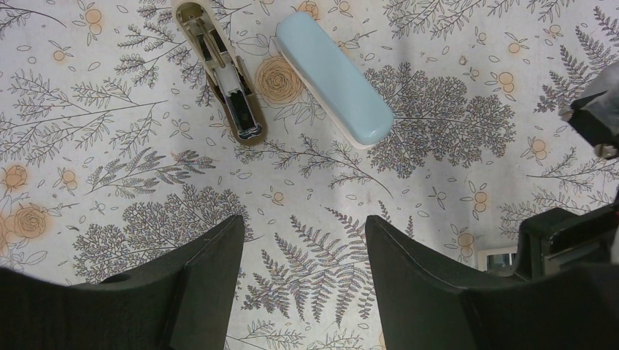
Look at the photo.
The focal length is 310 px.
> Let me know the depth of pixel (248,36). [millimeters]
It's about 247 mm away.
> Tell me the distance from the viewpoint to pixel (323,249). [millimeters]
257 mm from the camera.
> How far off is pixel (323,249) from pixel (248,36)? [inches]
My estimate is 7.1 in.
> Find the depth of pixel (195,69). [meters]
Looks like 0.250 m.
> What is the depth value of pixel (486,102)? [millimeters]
Somewhere near 247 mm.
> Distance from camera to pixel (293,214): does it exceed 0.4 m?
nope
